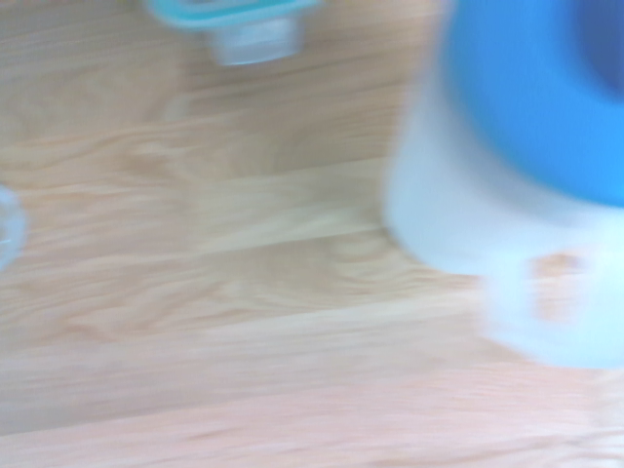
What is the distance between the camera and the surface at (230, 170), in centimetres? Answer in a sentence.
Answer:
From the lens, the surface at (230, 170) is about 41.6 cm away.
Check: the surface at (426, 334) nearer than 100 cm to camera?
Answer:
Yes.
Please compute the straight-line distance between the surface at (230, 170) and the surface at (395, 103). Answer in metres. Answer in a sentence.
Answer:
Measured point to point, the surface at (230, 170) and the surface at (395, 103) are 0.126 m apart.
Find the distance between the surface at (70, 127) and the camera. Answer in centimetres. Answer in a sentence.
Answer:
The z-distance from the camera to the surface at (70, 127) is 42.4 cm.
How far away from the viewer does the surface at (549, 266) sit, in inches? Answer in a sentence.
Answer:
The surface at (549, 266) has a depth from the camera of 15.7 in.
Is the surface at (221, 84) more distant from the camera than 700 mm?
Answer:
No.
